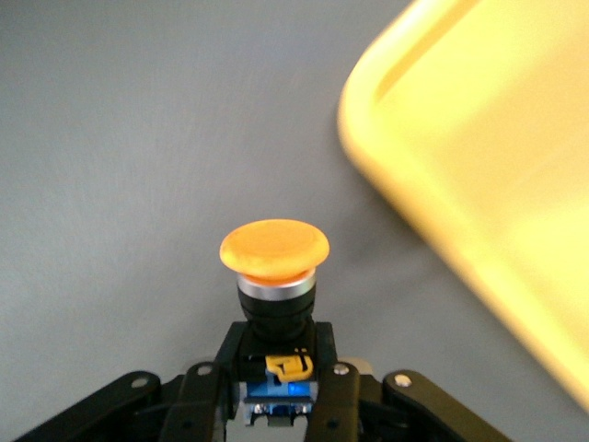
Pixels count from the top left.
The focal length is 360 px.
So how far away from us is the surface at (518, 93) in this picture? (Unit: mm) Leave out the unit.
208
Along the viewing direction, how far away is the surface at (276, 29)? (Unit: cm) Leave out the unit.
20.4
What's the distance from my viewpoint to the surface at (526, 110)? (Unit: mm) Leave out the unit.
211
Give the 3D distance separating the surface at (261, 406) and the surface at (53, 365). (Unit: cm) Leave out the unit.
24.9
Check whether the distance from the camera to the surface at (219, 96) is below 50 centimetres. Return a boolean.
true
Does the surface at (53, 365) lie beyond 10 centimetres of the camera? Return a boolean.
true
